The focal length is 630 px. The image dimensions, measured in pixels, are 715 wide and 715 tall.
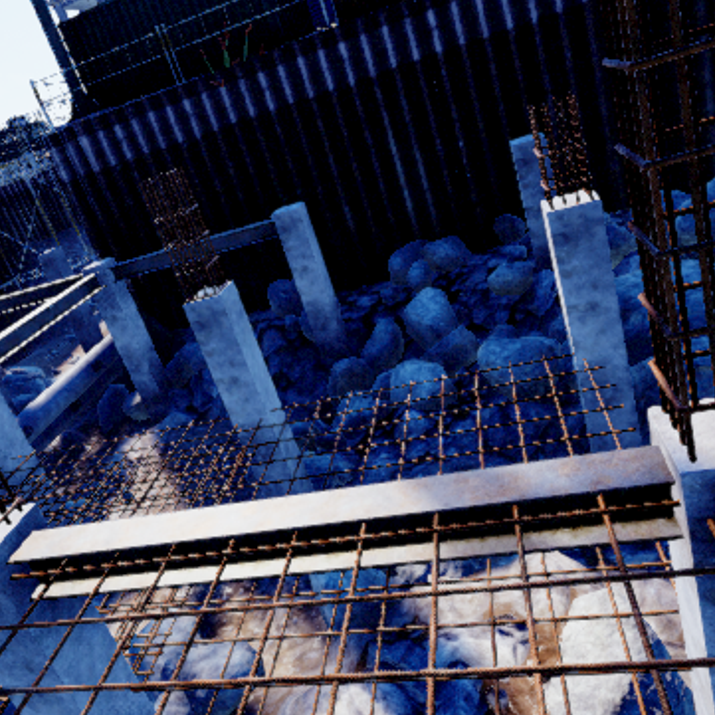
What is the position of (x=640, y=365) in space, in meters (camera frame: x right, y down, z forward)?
(4.06, 0.08, 9.56)

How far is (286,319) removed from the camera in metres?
15.8

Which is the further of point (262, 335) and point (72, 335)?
point (72, 335)

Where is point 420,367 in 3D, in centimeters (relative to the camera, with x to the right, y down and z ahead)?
(115, 15, 1209)

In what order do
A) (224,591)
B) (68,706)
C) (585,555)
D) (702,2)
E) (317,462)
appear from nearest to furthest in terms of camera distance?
(68,706)
(585,555)
(224,591)
(317,462)
(702,2)

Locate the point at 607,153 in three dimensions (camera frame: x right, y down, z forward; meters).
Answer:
(5.44, -4.54, 14.18)

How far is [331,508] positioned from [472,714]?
11.4ft

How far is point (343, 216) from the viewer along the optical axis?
1567cm

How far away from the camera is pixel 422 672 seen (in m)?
2.97

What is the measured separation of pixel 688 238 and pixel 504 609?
7564 mm

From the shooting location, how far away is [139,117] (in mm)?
15141

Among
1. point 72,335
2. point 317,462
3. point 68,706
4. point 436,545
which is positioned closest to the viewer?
point 436,545

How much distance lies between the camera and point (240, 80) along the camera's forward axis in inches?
566

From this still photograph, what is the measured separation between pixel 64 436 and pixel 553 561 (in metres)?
14.2

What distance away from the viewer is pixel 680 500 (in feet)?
11.3

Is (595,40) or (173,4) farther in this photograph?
(173,4)

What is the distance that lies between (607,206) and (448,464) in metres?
7.91

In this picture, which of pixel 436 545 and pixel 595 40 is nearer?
pixel 436 545

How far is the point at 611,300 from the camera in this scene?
8.05 m

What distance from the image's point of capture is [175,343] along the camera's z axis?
17324 mm

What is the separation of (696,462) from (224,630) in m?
8.54

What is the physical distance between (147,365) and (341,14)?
10233 millimetres

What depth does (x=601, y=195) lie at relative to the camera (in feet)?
48.4
